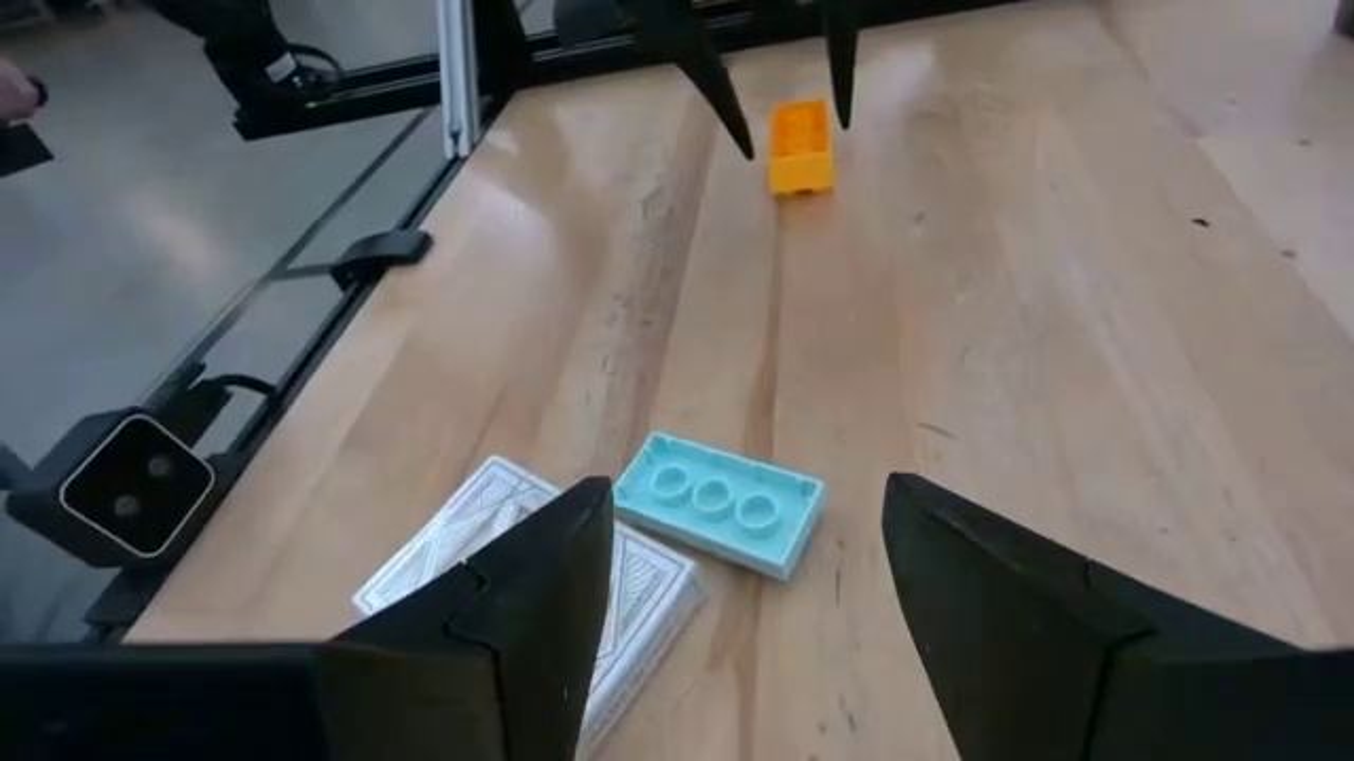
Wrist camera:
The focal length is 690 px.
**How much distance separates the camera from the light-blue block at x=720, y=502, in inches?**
8.7in

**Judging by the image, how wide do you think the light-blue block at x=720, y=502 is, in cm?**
3.4cm

